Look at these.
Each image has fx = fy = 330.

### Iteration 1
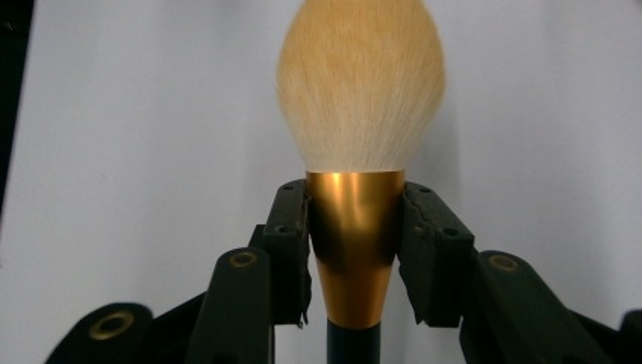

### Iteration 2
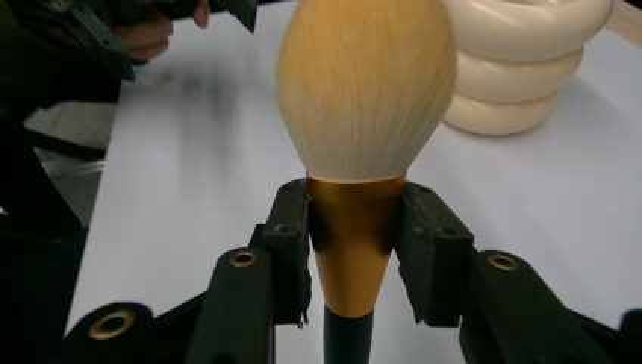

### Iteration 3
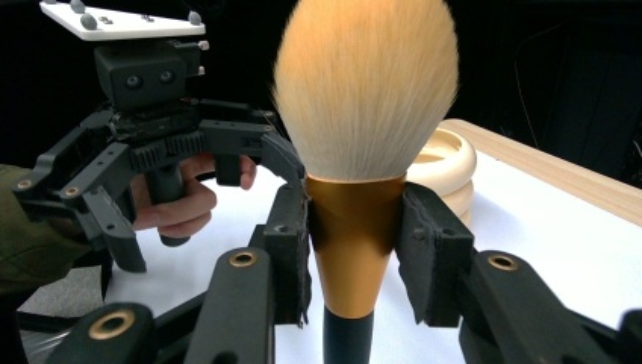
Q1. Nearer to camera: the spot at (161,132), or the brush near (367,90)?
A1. the brush near (367,90)

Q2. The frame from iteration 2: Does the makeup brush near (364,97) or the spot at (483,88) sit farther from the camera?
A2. the spot at (483,88)

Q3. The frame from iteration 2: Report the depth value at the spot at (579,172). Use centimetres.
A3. 23.4 cm

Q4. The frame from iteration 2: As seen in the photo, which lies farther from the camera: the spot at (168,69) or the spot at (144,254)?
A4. the spot at (168,69)

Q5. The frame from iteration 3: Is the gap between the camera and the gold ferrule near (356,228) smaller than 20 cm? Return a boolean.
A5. true

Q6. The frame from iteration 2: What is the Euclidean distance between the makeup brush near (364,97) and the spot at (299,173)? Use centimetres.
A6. 19.1 cm

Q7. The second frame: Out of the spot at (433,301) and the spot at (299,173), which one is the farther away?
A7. the spot at (299,173)

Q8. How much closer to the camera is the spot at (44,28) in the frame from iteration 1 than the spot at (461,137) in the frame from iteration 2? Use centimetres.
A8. 10.3 cm

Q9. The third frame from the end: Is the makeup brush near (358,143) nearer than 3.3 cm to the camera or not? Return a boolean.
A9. false

